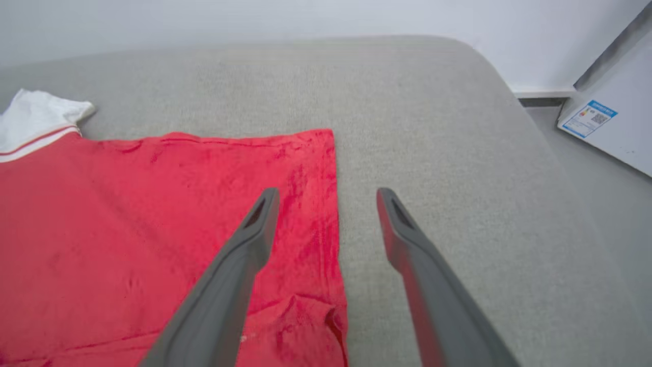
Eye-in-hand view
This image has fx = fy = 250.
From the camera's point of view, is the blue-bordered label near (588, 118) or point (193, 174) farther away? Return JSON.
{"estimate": "blue-bordered label near (588, 118)"}
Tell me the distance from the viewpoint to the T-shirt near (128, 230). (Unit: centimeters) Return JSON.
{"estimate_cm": 21.4}
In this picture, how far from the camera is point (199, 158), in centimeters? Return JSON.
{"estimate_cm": 24.8}
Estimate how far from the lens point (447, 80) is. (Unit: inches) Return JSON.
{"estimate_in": 12.8}
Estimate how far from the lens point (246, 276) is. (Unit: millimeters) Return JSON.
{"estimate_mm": 73}
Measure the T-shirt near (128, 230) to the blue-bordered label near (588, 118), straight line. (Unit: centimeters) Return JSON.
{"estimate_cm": 104.0}
